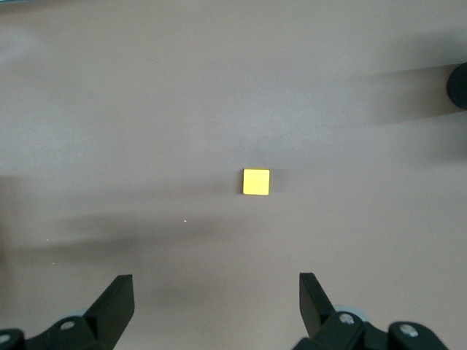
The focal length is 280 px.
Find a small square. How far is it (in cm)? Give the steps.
Position in the image: (255, 179)
Edges: (255, 194), (256, 169)
Apparent size = √((256 - 255)² + (194 - 169)²) = 25 px
Physical size ≈ 4.8 cm
Distance from the camera = focal length · physical size / apparent size = 280 · 4.8 / 25 = 53.8 cm
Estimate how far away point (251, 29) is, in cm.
56.6
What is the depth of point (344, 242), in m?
0.602
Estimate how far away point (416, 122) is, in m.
0.572
